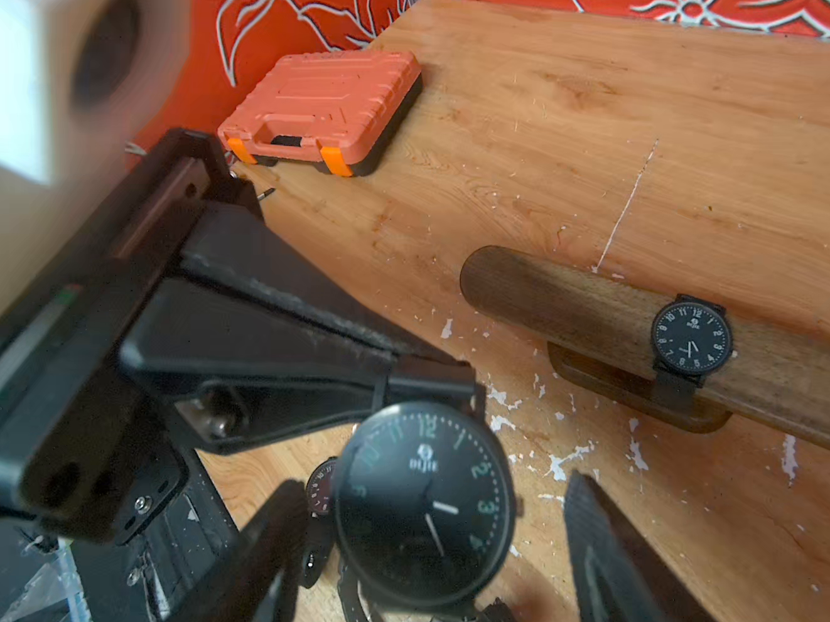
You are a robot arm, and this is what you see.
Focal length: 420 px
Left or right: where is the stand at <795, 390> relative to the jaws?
Right
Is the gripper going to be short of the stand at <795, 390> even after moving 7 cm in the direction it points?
Yep
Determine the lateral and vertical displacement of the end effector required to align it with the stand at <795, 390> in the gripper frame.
18.6 cm right, 6.9 cm down
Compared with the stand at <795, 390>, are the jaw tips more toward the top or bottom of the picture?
Bottom
